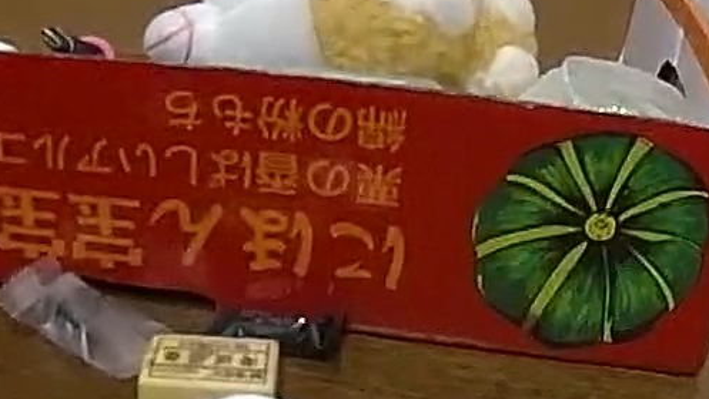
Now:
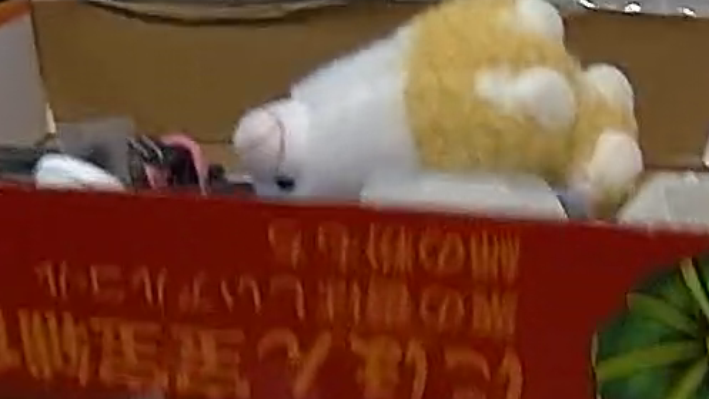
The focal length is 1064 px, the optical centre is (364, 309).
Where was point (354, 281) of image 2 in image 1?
[246, 150]
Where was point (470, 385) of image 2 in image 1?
[353, 258]
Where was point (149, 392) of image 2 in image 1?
[45, 259]
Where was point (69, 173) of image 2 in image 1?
out of view
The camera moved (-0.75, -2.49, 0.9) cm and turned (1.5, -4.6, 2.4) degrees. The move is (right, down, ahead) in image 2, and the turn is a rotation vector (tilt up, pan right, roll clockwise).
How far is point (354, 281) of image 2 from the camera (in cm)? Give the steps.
In image 1: (246, 150)
Lens distortion: small
Corrected for the turn = (246, 150) rotated by (-1.5, 4.6, -2.4) degrees = (326, 182)
Shift in y = 182 - 281 = -99 px
Pixels from centre = 182 - 309 = -127 px
Depth = (focal length × move down - pixels from centre × move ahead) / shift = (1064 × (-2.49) - (-127) × 0.9) / (-99) = (-2649.36 - (-114.3)) / (-99) = -2535.06 / (-99) = 25.6 cm
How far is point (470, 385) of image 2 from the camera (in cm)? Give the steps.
In image 1: (353, 258)
Lens distortion: small
Corrected for the turn = (353, 258) rotated by (-1.5, 4.6, -2.4) degrees = (437, 285)
Shift in y = 285 - 385 = -100 px
Pixels from centre = 285 - 309 = -24 px
Depth = (focal length × move down - pixels from centre × move ahead) / shift = (1064 × (-2.49) - (-24) × 0.9) / (-100) = (-2649.36 - (-21.6)) / (-100) = -2627.76 / (-100) = 26.3 cm
